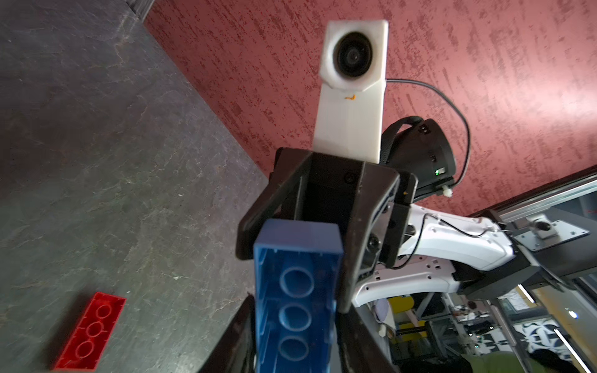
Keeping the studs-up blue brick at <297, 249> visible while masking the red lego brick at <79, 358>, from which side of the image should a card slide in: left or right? left
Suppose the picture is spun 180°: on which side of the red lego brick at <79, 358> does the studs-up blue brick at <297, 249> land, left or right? left
